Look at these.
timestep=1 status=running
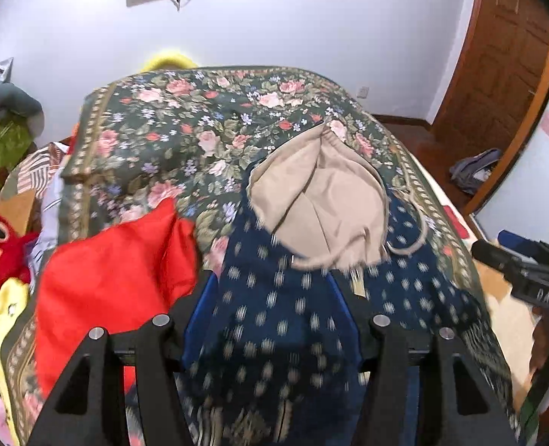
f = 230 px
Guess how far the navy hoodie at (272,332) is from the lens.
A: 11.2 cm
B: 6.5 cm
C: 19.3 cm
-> C
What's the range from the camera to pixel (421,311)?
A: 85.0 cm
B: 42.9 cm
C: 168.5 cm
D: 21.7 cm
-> D
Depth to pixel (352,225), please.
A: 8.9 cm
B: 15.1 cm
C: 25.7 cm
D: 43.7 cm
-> C
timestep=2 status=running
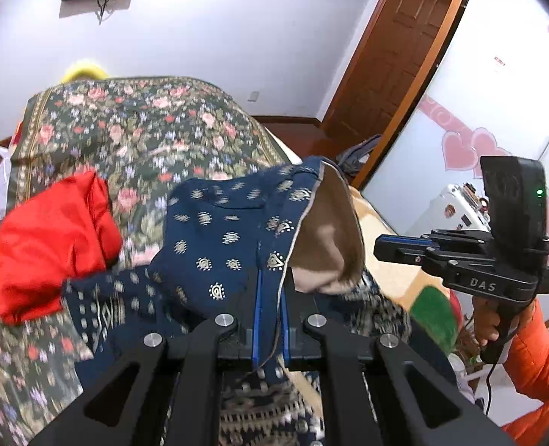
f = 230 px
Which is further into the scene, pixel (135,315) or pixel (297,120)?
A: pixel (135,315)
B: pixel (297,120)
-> B
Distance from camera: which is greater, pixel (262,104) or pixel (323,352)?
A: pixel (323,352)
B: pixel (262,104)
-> B
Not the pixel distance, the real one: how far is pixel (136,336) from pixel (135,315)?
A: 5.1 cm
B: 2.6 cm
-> B
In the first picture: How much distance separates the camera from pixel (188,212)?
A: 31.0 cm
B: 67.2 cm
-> A
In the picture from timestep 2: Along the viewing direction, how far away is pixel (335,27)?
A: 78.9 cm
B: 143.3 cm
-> B
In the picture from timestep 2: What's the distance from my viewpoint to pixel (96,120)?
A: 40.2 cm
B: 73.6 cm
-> A
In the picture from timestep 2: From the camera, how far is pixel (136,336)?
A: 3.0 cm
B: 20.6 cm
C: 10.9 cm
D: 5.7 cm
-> B
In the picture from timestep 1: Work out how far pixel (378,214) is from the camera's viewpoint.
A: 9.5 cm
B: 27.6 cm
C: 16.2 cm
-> B
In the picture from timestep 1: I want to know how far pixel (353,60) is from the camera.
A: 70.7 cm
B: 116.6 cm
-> B
